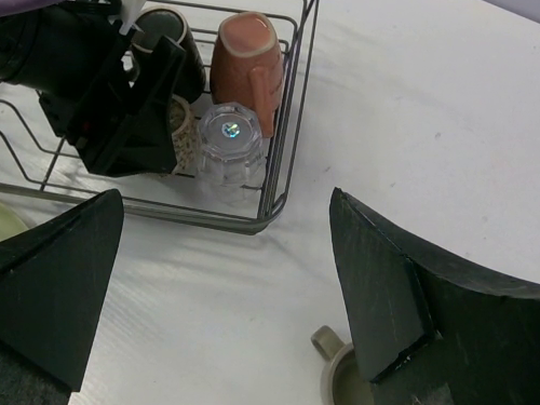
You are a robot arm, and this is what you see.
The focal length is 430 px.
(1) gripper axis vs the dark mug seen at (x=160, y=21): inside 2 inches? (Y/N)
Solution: N
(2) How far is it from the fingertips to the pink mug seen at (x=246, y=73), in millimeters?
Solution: 206 millimeters
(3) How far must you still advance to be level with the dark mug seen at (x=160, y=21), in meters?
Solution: 0.227 meters
